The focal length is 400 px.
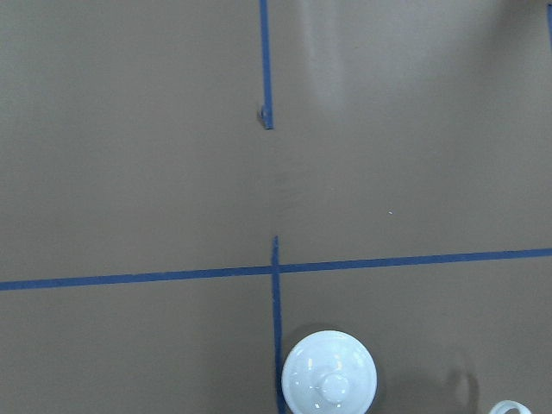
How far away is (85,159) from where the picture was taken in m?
0.478

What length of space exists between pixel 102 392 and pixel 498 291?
18.70 inches

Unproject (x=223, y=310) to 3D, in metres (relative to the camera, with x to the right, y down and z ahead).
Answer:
(-0.061, 0.116, 0.463)

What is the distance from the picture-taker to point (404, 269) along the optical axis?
1.588ft

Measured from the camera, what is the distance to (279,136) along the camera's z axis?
1.642ft

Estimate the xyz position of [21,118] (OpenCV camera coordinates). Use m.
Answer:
(-0.307, -0.109, 0.481)

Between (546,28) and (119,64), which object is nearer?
(119,64)

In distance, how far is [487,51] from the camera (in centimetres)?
53.9

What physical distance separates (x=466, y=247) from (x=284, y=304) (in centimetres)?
23.4

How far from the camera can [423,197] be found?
0.500 metres

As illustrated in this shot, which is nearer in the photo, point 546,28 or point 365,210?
point 365,210

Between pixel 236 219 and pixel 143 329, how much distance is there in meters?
0.162

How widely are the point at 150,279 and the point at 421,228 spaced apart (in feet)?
1.080

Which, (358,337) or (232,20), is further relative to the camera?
(232,20)

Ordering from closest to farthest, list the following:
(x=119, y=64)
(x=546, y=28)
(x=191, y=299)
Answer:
(x=191, y=299)
(x=119, y=64)
(x=546, y=28)

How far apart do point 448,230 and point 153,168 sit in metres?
0.369

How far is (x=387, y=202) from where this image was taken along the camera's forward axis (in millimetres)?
496

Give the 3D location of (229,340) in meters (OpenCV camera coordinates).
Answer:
(-0.053, 0.149, 0.458)

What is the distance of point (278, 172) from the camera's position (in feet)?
1.616

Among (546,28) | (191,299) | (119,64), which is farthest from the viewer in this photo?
(546,28)

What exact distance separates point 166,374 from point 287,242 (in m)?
0.201

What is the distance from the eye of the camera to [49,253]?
1.499ft

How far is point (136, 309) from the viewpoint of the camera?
17.94 inches
